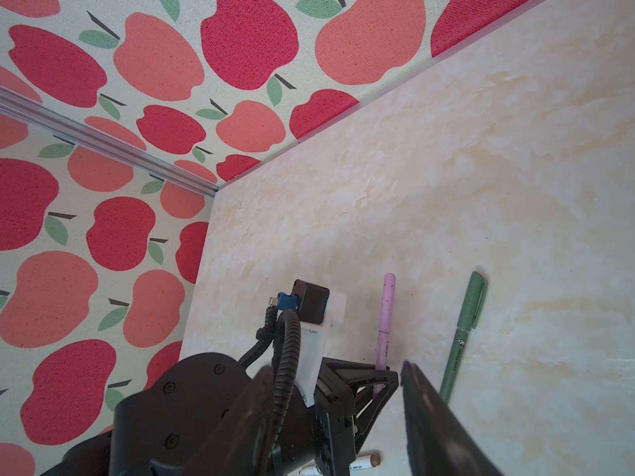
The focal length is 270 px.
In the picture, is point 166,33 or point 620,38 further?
point 166,33

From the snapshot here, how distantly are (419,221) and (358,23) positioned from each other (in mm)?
306

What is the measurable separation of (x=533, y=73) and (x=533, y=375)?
1.017ft

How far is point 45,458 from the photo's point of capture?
23.45 inches

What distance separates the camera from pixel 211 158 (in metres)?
0.771

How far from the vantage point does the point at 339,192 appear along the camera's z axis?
0.470 metres

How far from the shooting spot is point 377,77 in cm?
47.3

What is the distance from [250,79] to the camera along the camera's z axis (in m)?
0.518

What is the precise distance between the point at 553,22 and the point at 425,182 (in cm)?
22.5

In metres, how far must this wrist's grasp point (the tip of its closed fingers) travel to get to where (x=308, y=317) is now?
0.133

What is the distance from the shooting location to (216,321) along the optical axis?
650mm

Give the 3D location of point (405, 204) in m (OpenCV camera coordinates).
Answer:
(0.127, -0.046, 0.368)

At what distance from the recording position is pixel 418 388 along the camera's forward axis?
0.259ft

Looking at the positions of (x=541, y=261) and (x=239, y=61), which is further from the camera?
(x=239, y=61)

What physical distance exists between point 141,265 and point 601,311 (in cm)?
90.0

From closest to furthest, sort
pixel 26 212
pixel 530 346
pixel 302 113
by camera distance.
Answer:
pixel 530 346 → pixel 302 113 → pixel 26 212

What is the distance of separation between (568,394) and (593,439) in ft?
0.093

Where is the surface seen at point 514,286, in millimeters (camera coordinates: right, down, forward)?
(198, 46, 255)

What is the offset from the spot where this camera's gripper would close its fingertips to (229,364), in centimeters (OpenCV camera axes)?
(-6.2, 3.1, 8.6)

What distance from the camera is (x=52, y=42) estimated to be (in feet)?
1.645

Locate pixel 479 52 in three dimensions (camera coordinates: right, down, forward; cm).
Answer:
(22.6, -24.3, 34.4)

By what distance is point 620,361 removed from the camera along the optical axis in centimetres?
19.6

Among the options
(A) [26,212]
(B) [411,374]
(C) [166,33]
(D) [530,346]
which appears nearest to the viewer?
(B) [411,374]

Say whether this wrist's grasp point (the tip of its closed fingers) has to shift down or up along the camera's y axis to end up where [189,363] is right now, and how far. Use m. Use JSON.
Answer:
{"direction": "down", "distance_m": 0.028}

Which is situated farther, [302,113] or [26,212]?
[26,212]

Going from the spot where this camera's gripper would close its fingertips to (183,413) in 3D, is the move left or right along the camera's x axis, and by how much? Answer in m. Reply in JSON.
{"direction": "left", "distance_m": 0.080}

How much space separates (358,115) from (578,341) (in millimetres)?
429
